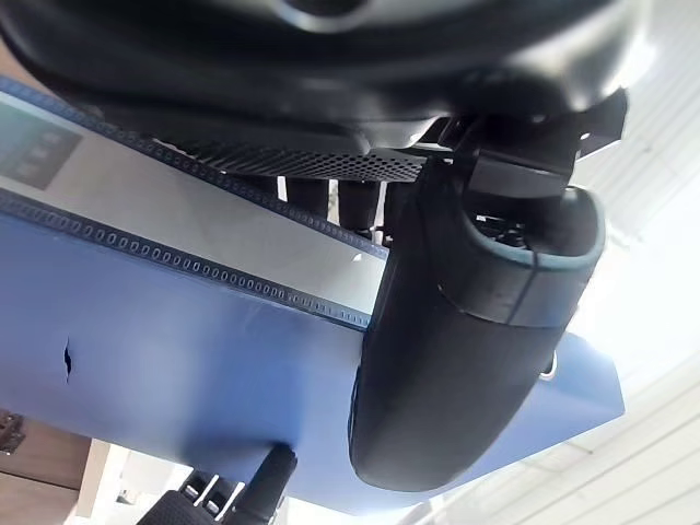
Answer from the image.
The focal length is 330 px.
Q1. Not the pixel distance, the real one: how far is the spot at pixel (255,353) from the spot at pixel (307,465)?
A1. 11.7 cm

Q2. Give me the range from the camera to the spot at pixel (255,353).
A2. 11.2 cm

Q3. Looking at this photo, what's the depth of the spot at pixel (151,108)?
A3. 4.7 cm

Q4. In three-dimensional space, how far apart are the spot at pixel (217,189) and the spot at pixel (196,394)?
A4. 9.1 cm

